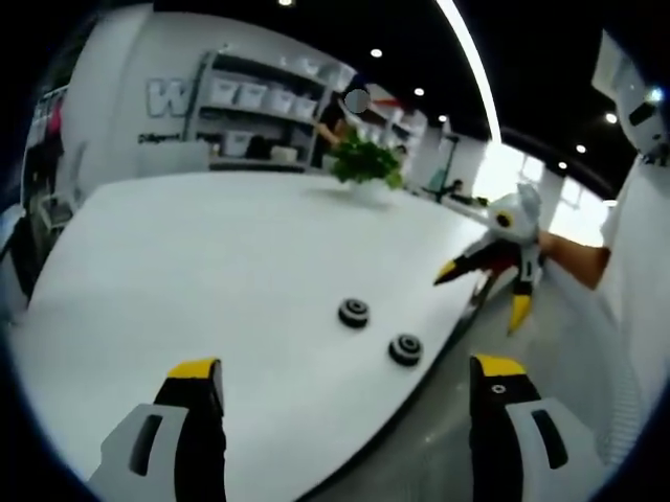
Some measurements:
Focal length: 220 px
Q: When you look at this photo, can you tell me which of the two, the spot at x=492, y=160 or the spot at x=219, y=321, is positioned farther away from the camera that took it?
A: the spot at x=492, y=160
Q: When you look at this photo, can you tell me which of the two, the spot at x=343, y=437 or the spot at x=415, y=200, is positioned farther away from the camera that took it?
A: the spot at x=415, y=200
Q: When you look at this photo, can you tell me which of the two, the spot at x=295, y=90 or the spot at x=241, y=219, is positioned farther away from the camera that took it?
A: the spot at x=295, y=90
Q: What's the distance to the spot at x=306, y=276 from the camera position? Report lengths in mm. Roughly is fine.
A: 365mm
